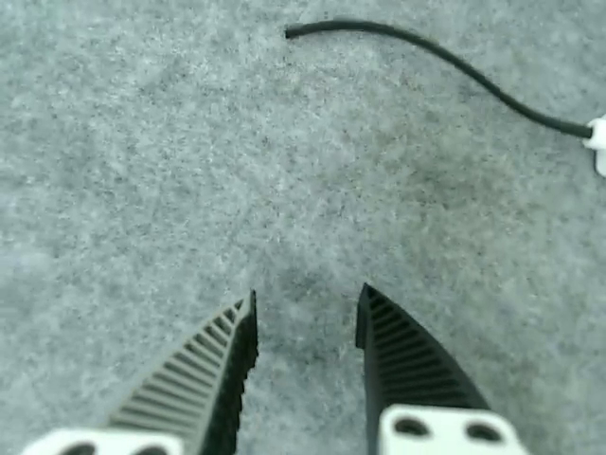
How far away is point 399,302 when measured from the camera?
0.160m

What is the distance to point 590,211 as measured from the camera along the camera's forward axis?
0.574ft

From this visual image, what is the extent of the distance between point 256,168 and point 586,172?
0.136 m

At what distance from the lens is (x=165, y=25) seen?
16.1 cm

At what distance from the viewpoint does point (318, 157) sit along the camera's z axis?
16.2cm

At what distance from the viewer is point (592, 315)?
0.558 ft

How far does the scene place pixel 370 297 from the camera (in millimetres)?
125

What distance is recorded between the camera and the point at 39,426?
5.53 inches

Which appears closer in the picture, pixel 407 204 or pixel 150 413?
pixel 150 413

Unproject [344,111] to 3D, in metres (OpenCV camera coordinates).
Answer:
(0.016, -0.045, 0.166)

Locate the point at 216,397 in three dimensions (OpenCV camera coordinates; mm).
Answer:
(-17, 34, 85)

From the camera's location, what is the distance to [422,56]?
17.3 centimetres

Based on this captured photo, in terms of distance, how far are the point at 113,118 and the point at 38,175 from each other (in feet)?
0.106

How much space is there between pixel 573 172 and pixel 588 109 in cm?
2.9

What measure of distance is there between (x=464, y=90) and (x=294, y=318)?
0.113 metres

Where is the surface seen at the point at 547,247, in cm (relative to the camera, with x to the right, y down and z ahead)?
(9.8, 0.8, 17.1)

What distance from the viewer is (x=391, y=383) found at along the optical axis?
0.294ft

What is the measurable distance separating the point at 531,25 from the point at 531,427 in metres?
0.163

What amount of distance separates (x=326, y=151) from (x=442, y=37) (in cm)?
6.9
